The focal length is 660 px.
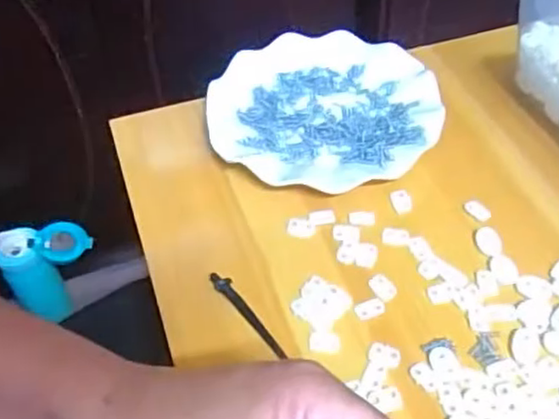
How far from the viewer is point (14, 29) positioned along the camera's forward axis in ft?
2.422

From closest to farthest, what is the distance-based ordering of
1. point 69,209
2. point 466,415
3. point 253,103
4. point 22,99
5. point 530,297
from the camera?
1. point 466,415
2. point 530,297
3. point 253,103
4. point 22,99
5. point 69,209

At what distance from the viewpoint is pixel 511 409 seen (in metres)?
0.376

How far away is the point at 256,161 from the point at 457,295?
173 mm

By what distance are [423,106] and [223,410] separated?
342 mm

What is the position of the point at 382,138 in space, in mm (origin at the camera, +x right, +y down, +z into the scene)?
(80, -55, 517)

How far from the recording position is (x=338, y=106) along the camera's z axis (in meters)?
0.555

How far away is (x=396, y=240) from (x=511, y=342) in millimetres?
104

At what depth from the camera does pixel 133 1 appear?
0.761 metres

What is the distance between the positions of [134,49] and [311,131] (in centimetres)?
35.6

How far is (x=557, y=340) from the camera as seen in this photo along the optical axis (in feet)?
1.324

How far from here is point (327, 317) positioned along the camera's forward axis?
424mm

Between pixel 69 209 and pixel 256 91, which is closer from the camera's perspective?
pixel 256 91

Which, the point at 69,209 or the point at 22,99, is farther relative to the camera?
the point at 69,209

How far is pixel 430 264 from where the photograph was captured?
0.449m

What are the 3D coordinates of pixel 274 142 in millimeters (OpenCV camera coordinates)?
(-4, -53, 524)

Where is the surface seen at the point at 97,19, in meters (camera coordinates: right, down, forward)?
(-0.208, -0.219, 0.769)

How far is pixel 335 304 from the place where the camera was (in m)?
0.428

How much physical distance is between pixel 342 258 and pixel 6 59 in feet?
1.678

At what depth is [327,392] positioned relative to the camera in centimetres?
27.0

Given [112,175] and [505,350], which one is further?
[112,175]

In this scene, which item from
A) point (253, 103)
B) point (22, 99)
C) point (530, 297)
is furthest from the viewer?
point (22, 99)

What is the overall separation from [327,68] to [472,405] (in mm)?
319
